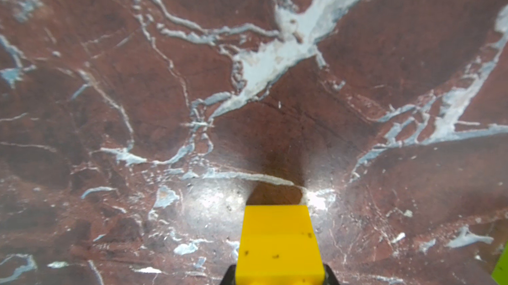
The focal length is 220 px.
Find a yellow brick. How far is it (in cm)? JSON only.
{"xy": [279, 266], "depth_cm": 8.2}
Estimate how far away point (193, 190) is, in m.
0.111
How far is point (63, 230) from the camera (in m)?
0.118
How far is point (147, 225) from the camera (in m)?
0.118
